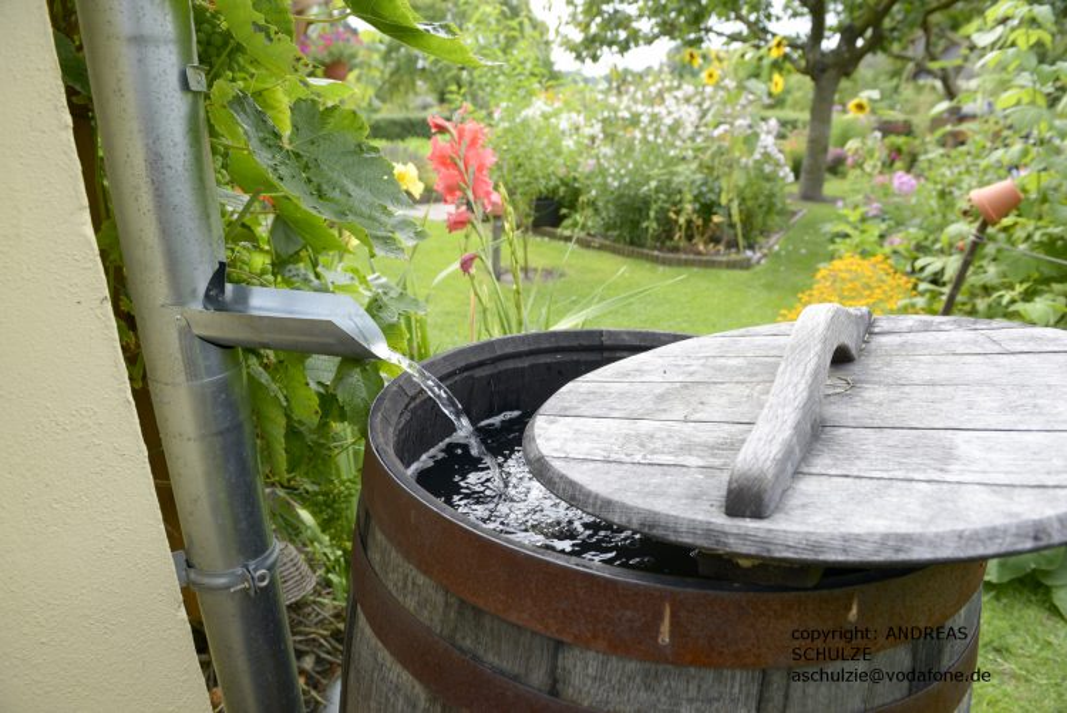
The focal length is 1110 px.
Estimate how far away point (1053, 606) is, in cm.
190.2
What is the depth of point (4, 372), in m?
1.233
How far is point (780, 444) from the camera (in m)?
1.137
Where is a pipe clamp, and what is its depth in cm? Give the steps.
Position in the image: (229, 577)
Endpoints: (178, 577), (272, 571)
Apparent size = √((272 - 178)² + (577 - 571)²) = 94 px
True size ≈ 11.0 cm
Depth = focal length · true size / apparent size = 1110 · 11.0 / 94 = 129.9 cm
